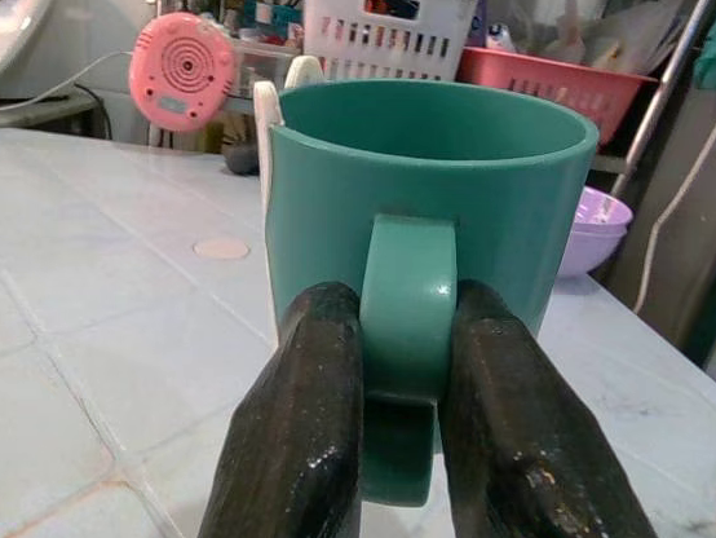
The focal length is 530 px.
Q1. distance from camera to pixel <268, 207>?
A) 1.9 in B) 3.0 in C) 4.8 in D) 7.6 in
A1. C

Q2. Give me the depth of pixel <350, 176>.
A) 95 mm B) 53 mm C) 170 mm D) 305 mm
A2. A

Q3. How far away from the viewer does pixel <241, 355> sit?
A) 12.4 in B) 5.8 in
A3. A

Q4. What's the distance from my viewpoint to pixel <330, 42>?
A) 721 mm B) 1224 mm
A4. A

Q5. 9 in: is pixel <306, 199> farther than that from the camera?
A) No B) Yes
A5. A

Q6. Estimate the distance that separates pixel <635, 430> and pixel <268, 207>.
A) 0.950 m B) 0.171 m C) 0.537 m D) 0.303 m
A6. D

